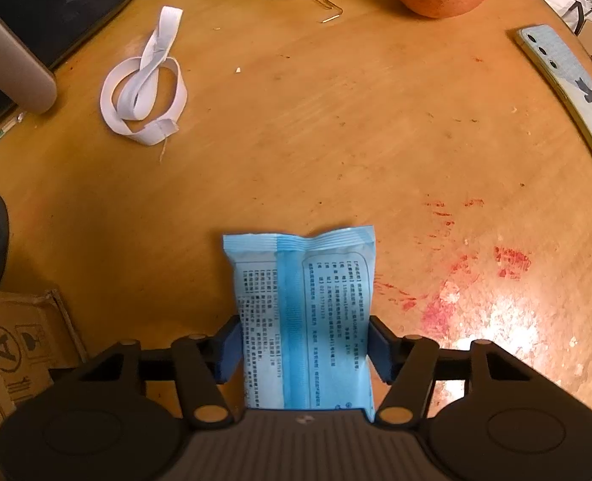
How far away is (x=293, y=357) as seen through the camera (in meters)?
0.122

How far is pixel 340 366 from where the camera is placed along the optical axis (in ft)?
0.394

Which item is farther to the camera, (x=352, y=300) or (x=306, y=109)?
(x=306, y=109)

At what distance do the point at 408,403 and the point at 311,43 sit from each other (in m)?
0.217

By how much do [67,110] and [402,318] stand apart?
0.291 metres

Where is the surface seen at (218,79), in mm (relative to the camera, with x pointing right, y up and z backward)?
(-53, 107, -188)

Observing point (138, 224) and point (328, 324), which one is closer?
point (328, 324)

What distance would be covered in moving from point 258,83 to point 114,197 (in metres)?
0.118

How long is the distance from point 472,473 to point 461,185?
0.168 meters

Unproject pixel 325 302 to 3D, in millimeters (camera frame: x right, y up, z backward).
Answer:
(12, -25, -125)

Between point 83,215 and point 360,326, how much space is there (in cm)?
18.7

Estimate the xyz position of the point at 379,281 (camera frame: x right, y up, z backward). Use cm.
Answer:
(4.5, -2.2, -16.5)

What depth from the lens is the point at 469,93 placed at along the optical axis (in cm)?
18.0

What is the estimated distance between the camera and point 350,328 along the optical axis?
0.122m

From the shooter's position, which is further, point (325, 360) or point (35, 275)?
point (35, 275)

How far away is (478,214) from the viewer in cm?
16.8

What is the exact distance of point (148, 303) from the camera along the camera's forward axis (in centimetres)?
16.8

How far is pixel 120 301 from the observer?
16.9cm

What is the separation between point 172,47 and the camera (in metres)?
0.196

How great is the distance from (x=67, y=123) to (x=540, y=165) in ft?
1.181

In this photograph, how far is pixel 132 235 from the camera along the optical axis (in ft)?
0.573
